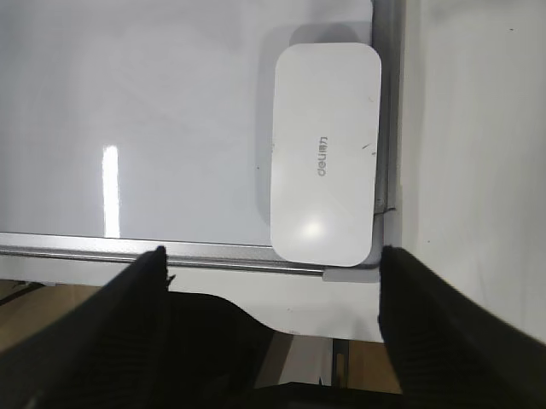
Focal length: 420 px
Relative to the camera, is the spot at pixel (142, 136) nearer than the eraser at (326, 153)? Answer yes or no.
No
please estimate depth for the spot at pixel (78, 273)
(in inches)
13.1 in
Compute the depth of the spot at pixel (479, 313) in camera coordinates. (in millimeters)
82 mm
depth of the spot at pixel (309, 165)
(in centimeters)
25.3 cm
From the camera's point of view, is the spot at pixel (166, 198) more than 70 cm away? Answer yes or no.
No
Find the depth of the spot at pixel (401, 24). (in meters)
0.269 m
